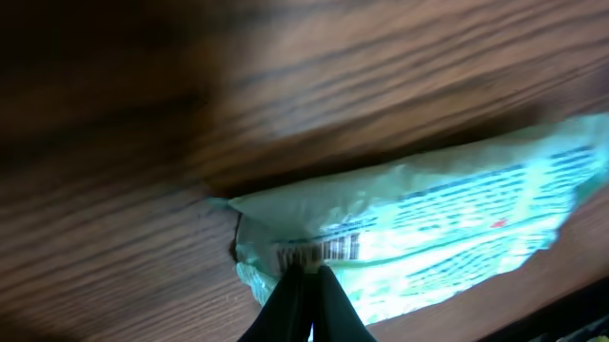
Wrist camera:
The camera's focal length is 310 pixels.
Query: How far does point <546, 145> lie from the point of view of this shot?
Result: 9.2 cm
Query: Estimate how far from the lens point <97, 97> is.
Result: 6.0 cm
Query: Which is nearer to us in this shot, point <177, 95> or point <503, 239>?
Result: point <177, 95>
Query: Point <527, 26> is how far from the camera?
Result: 8.5 cm
